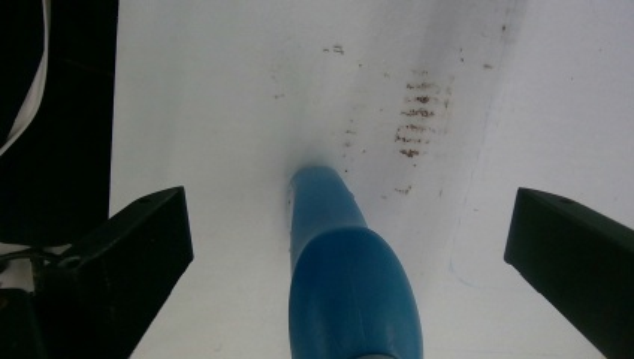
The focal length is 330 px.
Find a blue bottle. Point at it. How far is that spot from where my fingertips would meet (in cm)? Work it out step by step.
Where the fingertips would meet: at (342, 198), depth ≈ 11.2 cm
Blue bottle: at (353, 313), depth ≈ 11.2 cm
Ahead = object depth - fingertip depth = 11.2 - 11.2 = 0.0 cm
Right of the fingertips ≈ 0.4 cm
Down from the fingertips ≈ 4.0 cm
Total distance = sqrt(ahead^2 + right^2 + down^2) = sqrt(0.0^2 + 0.4^2 + 4.0^2) = 4.0 cm
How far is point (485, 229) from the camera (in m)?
0.301
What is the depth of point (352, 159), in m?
0.273
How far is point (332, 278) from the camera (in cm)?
11.9
